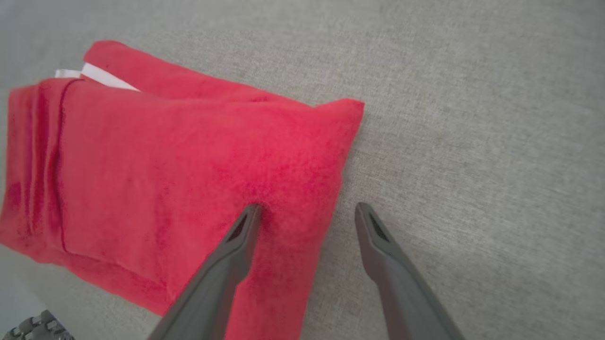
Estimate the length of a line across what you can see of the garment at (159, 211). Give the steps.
True span ≈ 15.4 cm
Edges: (137, 303), (194, 72)
Apparent span = √((194 − 137)² + (303 − 72)²) = 238 px
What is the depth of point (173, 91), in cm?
15.0
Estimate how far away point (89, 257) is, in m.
0.15
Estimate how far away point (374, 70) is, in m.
0.15
